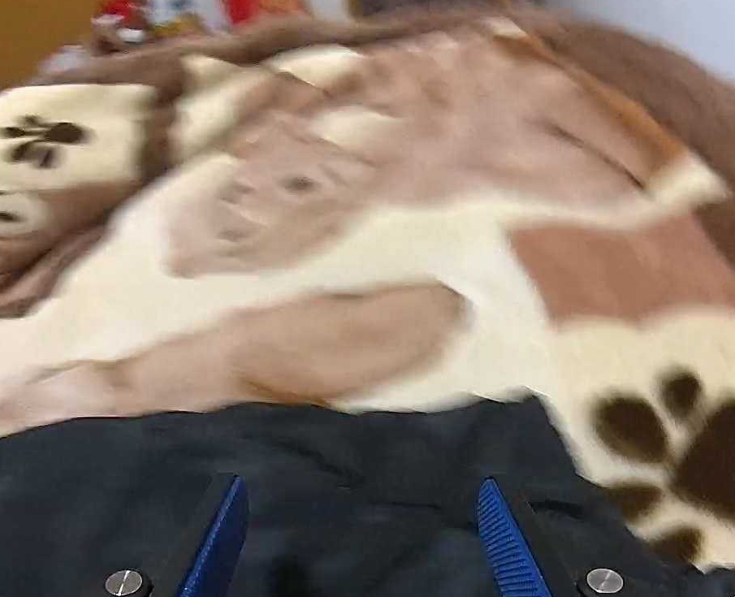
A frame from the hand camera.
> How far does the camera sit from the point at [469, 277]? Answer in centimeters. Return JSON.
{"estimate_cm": 33.4}
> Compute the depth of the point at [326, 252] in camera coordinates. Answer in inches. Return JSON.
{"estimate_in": 15.7}
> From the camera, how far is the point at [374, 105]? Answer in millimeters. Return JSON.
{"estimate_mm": 629}
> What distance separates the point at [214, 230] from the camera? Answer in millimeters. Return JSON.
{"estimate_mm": 484}
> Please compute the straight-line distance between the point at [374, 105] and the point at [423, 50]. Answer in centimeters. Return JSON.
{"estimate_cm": 20.1}
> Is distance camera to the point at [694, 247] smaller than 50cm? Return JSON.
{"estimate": true}
